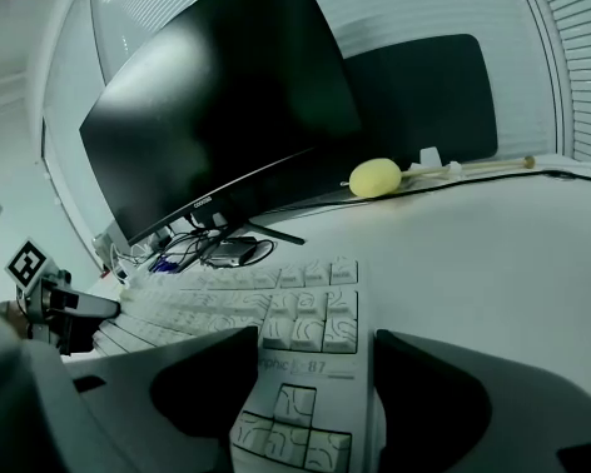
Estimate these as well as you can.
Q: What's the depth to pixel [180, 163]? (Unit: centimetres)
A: 31.5
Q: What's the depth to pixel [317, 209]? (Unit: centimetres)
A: 37.3
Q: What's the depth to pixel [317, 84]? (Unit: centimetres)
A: 23.3
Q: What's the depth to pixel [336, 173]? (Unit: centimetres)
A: 38.2
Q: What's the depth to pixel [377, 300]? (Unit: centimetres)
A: 14.9
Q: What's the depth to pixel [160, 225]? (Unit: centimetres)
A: 38.2
